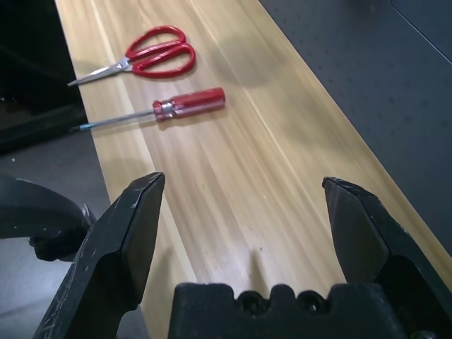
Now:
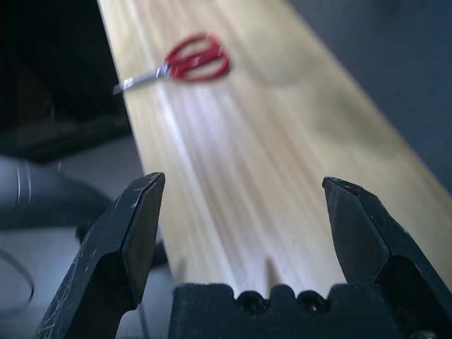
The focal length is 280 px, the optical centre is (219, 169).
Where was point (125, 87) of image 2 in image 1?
[81, 79]
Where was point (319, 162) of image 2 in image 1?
[286, 164]
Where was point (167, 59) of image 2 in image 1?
[128, 51]
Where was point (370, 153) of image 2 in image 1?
[335, 156]
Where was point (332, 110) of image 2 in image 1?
[299, 111]
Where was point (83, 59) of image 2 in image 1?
[36, 45]
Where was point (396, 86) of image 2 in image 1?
[360, 90]
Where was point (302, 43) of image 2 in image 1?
[270, 42]
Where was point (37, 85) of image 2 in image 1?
out of view
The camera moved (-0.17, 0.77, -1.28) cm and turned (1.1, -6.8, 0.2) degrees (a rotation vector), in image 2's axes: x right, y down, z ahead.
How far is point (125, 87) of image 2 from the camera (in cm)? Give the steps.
In image 1: (81, 79)
Lens distortion: small
Corrected for the turn = (81, 79) rotated by (-1.1, 6.8, -0.2) degrees = (121, 90)
Disparity in x = 121 - 125 = -4 px, too small to triangulate
Depth by eye ≈ 38.3 cm
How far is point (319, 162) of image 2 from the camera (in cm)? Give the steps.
In image 1: (286, 164)
Lens distortion: small
Corrected for the turn = (286, 164) rotated by (-1.1, 6.8, -0.2) degrees = (322, 169)
Disparity in y = 169 - 162 = 7 px, too small to triangulate
Depth by eye ≈ 31.1 cm
